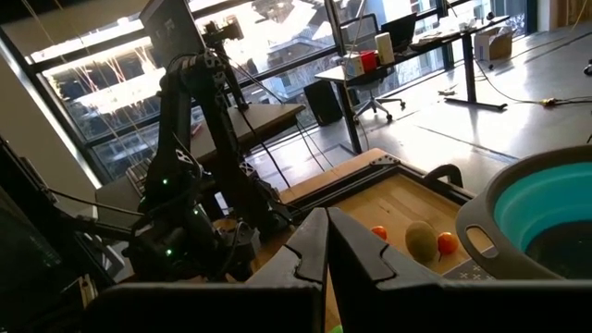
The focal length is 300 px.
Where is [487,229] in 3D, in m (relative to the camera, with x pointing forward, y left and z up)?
(0.236, -0.148, -0.051)

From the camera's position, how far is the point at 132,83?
131.80 inches

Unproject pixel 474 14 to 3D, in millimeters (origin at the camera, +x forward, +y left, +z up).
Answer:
(4012, -2328, 2056)

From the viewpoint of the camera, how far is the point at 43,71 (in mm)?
3094

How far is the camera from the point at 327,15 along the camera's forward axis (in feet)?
11.916

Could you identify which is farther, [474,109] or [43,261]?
[474,109]

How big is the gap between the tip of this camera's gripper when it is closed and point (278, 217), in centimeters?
62.1

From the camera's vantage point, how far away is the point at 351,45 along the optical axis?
3672 mm

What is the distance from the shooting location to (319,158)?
314.3 cm

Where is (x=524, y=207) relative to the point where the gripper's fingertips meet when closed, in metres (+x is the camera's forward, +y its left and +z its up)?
(0.184, -0.210, -0.023)

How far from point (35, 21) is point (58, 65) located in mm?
431

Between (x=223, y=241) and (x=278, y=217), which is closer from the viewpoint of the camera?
(x=223, y=241)

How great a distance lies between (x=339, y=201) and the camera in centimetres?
74.6

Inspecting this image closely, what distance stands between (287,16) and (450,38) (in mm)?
1934

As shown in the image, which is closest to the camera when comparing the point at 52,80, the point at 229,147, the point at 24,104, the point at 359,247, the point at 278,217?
the point at 359,247

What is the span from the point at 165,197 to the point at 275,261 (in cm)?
43.6

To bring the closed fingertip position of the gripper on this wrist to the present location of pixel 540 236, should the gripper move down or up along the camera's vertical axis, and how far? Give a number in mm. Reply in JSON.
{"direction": "down", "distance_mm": 51}

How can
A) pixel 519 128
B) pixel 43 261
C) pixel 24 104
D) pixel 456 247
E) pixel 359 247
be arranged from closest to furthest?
pixel 359 247
pixel 456 247
pixel 43 261
pixel 519 128
pixel 24 104

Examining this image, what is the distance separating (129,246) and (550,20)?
5946 mm

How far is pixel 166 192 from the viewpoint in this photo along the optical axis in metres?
0.449

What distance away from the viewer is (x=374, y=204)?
687mm

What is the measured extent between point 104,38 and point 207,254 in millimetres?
3673

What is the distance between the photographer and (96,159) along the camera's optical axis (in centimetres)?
340.8

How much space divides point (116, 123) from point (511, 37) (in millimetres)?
5095

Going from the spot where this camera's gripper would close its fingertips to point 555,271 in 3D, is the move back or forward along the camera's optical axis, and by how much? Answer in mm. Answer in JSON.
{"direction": "forward", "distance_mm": 161}

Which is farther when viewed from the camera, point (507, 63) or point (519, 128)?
point (507, 63)

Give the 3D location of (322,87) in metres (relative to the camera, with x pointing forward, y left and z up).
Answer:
(3.611, -0.245, 0.950)
